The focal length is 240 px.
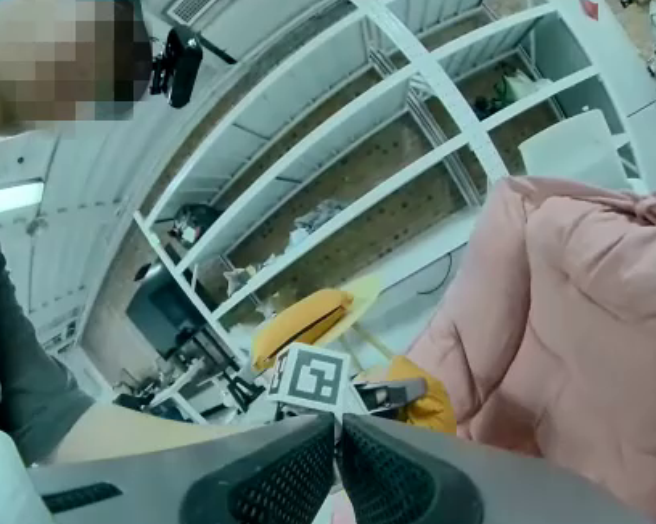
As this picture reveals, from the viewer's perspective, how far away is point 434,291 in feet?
5.789

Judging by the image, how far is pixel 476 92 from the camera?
1446mm

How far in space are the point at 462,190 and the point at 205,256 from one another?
1.947 meters

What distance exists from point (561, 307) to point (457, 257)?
1.636m

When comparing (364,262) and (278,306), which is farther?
(364,262)

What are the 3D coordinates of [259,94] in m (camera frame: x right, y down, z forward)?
(-0.374, -0.923, 1.211)

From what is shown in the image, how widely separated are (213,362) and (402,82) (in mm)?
2828

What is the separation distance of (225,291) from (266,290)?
1.547 ft

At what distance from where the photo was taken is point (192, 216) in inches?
57.57

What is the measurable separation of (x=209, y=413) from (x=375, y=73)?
428.6cm

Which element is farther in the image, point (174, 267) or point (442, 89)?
point (174, 267)

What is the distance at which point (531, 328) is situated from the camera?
31.7 centimetres

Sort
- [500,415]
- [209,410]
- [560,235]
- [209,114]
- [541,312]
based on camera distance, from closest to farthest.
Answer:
[560,235] → [541,312] → [500,415] → [209,114] → [209,410]

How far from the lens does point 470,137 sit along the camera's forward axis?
103.5 centimetres

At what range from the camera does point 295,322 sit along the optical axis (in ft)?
2.379

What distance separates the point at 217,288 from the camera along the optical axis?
2.368 metres

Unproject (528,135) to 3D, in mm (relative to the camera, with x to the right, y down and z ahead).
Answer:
(1432, -983, 1400)

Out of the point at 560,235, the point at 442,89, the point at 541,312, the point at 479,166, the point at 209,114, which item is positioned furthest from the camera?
the point at 209,114

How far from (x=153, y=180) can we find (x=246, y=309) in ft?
5.403

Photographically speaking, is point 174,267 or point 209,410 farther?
point 209,410

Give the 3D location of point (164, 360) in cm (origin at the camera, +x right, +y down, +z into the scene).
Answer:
(-182.2, 103.1, 227.5)

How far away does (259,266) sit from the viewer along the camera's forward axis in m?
1.615

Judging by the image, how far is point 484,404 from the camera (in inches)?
15.76
